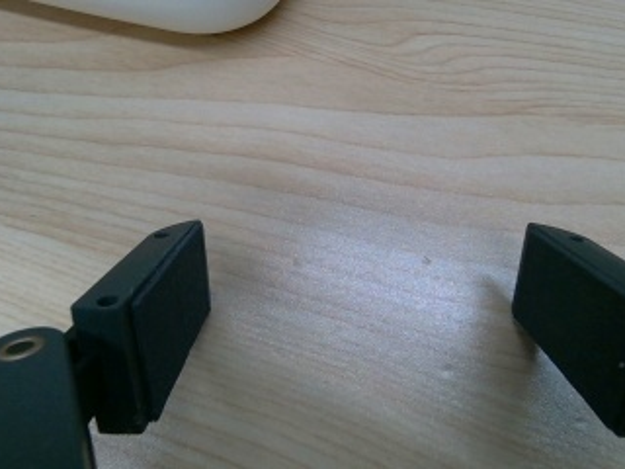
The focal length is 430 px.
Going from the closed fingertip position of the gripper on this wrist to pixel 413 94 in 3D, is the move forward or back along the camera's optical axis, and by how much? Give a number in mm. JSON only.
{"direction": "forward", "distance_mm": 23}

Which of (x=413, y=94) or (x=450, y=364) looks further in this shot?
(x=413, y=94)

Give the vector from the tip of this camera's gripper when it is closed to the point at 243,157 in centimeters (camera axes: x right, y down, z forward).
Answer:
(-3.3, -2.9, 1.3)

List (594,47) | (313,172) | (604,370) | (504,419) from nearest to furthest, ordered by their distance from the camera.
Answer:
(604,370)
(504,419)
(313,172)
(594,47)

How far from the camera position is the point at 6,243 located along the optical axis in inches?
4.48

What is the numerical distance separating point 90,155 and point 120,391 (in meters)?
0.09

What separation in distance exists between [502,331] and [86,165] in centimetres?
12.2

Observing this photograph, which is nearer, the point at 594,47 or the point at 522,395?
the point at 522,395

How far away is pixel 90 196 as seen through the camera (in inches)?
4.73

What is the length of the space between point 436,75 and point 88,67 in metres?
0.12

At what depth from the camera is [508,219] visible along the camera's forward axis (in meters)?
0.11

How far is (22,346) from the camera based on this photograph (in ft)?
0.21

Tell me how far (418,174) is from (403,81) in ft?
0.12

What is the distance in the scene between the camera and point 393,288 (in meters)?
0.10

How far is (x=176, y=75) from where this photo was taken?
14.2 centimetres

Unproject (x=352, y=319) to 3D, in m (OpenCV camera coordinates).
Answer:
(0.010, 0.020, 0.102)

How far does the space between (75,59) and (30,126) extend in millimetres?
30

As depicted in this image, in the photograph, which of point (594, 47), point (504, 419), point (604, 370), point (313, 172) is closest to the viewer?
point (604, 370)

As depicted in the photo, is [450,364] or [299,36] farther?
[299,36]

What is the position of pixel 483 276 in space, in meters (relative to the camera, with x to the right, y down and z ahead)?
(0.043, 0.011, 0.106)

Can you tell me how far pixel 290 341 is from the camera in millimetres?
100

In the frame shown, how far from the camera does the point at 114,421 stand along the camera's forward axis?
0.07 m

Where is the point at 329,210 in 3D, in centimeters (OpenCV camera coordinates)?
(0.5, -0.7, 11.6)

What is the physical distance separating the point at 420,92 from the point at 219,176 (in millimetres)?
69

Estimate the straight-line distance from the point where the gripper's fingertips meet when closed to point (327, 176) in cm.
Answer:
2.6

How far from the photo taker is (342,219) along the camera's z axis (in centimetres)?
11.5

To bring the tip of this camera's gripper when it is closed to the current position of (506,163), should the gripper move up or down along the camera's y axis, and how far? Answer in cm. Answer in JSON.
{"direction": "up", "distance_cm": 2.7}
